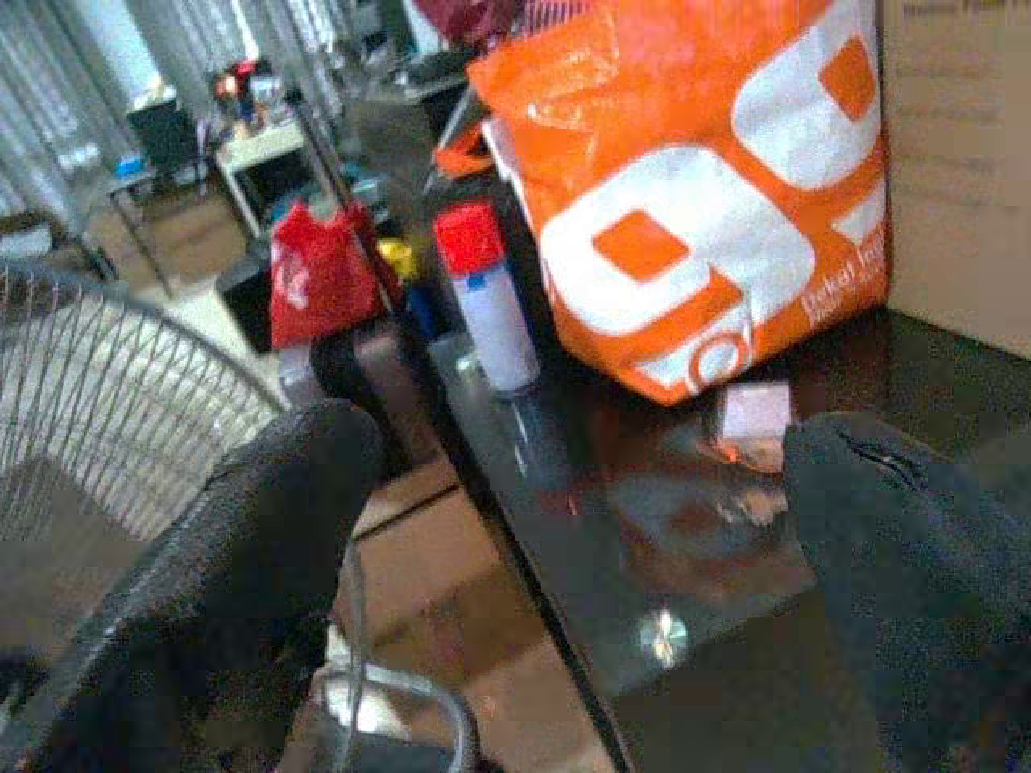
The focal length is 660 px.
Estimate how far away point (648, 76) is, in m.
0.461
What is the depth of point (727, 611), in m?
0.402
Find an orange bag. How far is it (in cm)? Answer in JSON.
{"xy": [696, 140], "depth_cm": 48.0}
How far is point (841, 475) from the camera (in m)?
0.083
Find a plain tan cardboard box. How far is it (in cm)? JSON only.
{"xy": [957, 55], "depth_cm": 45.4}
